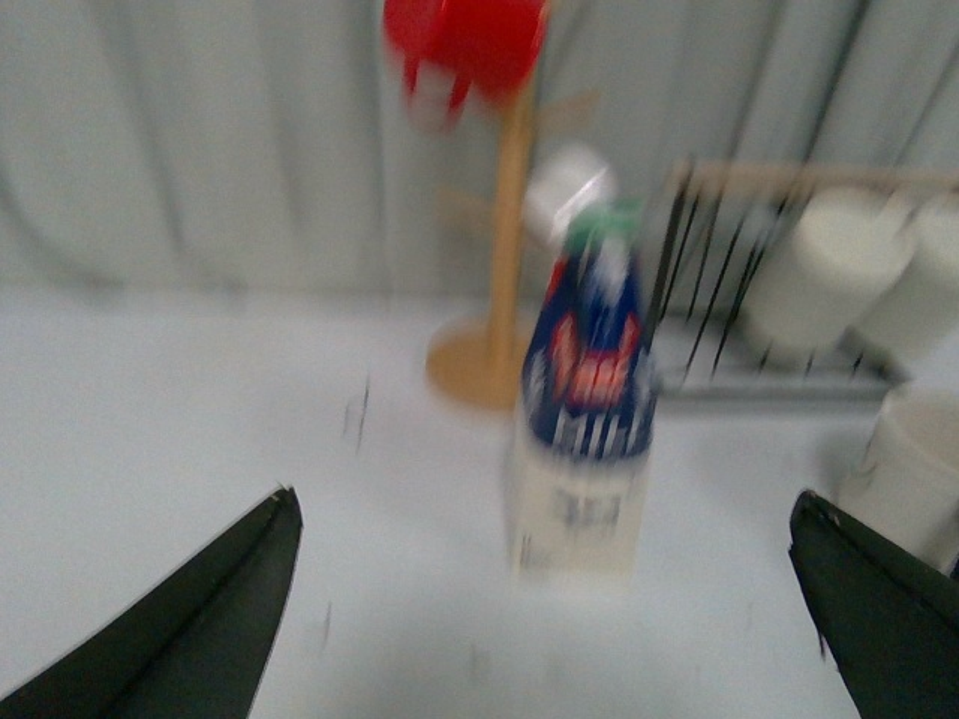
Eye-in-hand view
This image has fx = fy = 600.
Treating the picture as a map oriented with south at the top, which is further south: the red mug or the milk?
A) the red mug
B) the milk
A) the red mug

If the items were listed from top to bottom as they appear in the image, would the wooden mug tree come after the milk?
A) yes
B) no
B) no

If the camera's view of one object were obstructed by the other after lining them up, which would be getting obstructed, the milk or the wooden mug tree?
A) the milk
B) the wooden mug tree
B) the wooden mug tree

